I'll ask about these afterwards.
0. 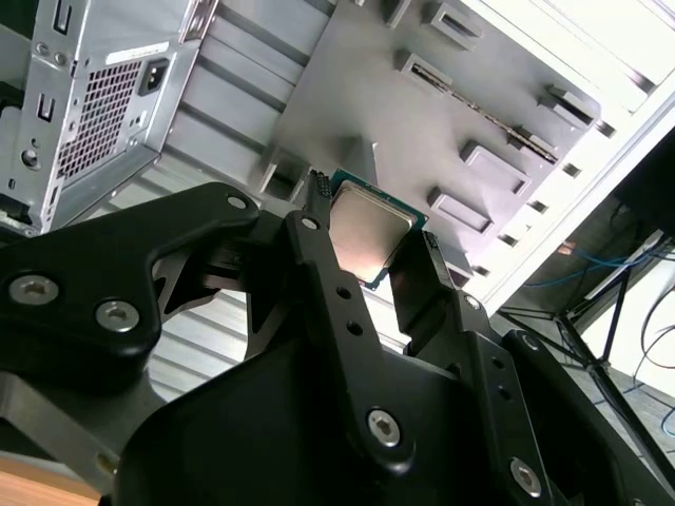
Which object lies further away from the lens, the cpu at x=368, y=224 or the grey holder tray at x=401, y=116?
grey holder tray

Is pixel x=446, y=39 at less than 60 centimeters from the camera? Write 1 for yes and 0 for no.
1

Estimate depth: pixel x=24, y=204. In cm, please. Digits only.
19.5

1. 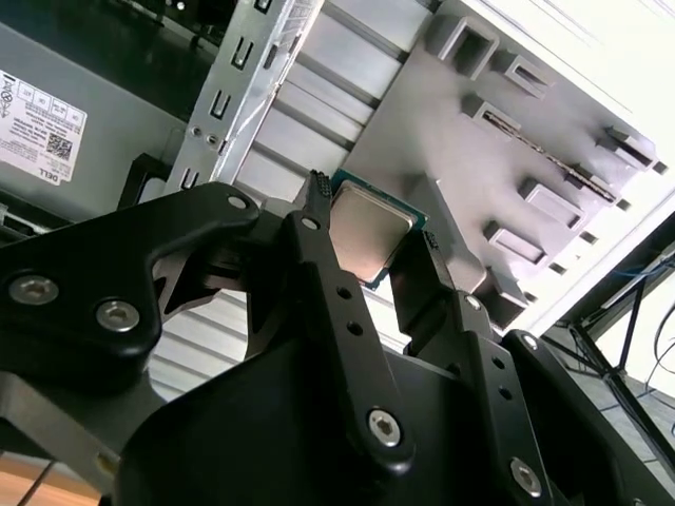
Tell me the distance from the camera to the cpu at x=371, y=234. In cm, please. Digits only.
14.8

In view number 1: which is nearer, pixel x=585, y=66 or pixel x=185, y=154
pixel x=185, y=154

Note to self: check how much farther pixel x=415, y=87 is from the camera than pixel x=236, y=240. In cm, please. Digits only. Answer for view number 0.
21.6

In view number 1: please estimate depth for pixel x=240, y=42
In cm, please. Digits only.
15.6

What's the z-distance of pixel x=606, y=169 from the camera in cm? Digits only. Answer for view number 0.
35.5

